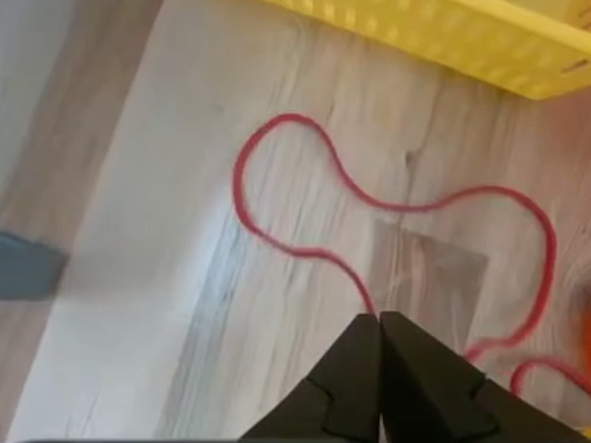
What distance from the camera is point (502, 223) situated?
0.551ft

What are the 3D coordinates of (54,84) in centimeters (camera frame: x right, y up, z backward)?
(-7.9, 4.5, -17.7)

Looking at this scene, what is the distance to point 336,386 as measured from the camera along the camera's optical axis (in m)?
0.070

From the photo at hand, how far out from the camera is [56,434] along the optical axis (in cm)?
16.3

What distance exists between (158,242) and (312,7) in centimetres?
8.9

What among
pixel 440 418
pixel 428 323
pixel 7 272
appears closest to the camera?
pixel 440 418

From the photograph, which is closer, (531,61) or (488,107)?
(531,61)

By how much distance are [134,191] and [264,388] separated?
76mm

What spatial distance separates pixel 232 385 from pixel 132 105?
0.097m

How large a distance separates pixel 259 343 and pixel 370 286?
40 millimetres

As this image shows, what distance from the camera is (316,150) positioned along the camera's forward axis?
0.565 ft

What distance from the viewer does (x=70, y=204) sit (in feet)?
0.564

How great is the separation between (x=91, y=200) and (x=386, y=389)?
123mm

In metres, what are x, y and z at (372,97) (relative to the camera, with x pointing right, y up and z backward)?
(0.026, 0.042, -0.174)

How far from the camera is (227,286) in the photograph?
168 mm

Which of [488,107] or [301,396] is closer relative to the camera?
[301,396]

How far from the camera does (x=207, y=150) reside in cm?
17.3

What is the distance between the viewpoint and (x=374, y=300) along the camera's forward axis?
6.53 inches

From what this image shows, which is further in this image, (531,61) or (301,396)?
(531,61)

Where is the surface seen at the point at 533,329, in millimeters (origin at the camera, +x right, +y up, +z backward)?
(79, -36, -163)

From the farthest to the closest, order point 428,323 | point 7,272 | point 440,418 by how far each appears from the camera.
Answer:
point 428,323 → point 7,272 → point 440,418

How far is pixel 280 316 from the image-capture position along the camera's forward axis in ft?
0.545

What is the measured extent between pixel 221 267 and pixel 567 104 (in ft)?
0.428
